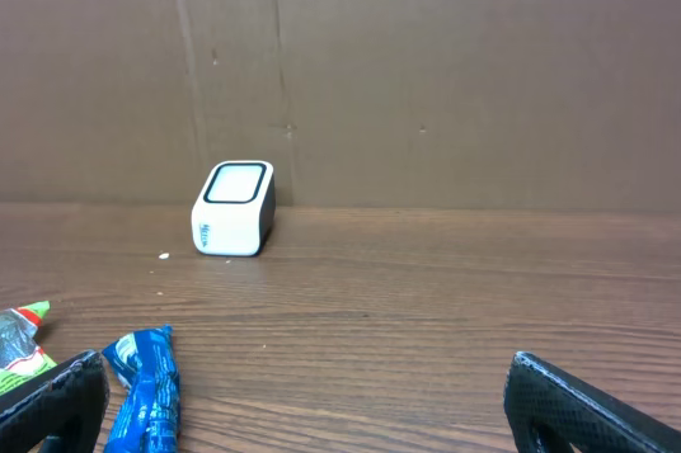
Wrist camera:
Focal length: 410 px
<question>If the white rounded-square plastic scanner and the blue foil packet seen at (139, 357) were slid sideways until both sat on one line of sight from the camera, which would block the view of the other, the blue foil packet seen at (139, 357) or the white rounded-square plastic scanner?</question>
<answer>the blue foil packet</answer>
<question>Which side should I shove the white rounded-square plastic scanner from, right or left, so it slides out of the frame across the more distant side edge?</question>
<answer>left</answer>
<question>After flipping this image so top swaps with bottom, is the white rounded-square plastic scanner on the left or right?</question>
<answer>left</answer>
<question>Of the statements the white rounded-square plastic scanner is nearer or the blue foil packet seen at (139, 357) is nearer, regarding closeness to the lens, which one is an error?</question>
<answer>the white rounded-square plastic scanner is nearer</answer>
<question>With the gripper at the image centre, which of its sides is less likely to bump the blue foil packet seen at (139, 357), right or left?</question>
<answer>right</answer>
